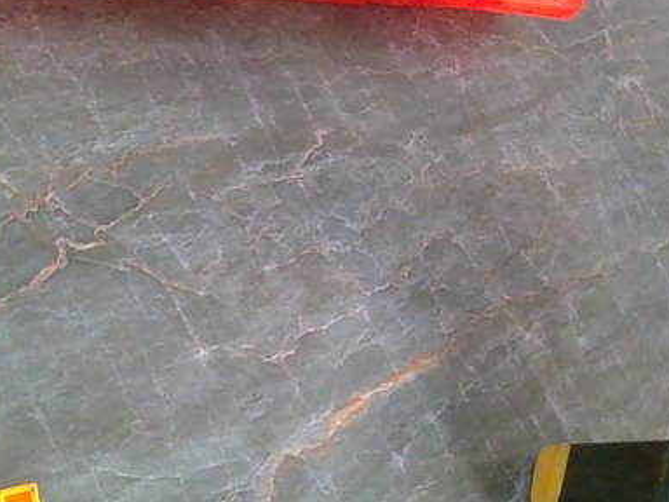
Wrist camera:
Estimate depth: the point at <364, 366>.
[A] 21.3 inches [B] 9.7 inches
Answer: B
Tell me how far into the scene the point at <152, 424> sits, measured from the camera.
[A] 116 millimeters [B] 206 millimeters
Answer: B
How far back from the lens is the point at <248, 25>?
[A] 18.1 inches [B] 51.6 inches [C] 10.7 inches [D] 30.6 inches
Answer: C
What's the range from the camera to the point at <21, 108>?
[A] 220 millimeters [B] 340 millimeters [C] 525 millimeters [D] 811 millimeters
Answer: A
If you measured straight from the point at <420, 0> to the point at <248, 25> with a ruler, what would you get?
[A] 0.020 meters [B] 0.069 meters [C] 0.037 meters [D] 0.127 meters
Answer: B
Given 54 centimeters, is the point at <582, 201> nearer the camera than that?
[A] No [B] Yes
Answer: B
